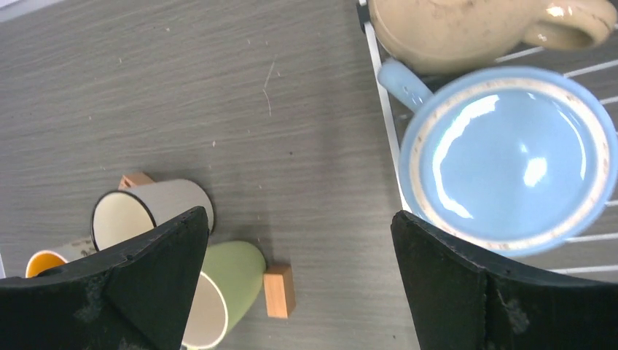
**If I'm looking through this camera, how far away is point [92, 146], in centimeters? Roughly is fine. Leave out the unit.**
43

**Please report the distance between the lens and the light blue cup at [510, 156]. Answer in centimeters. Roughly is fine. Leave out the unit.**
17

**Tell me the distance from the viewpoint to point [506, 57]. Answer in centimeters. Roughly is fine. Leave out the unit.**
26

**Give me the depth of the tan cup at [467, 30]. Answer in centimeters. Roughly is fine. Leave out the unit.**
16

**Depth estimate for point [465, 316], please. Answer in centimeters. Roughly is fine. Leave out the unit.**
8

